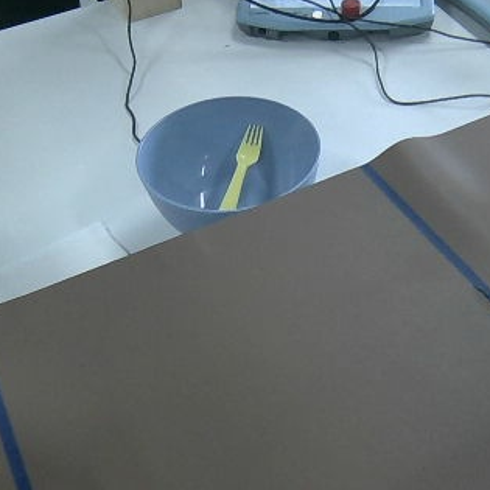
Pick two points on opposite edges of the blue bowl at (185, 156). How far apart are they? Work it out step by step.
Physical size ~ 19.0 cm
Edge pixels: (145, 185), (308, 121)
Apparent size = sqrt((308 - 145)**2 + (185 - 121)**2) = 175 px
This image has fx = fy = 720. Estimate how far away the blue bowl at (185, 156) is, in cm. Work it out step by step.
Depth = focal length * physical size / apparent size = 720 * 19.0 / 175 = 78.2 cm
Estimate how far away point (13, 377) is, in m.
0.58
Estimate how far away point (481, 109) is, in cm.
95.0
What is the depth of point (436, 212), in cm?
68.4
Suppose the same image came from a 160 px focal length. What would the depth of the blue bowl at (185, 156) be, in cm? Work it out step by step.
Depth = focal length * physical size / apparent size = 160 * 19.0 / 175 = 17.4 cm
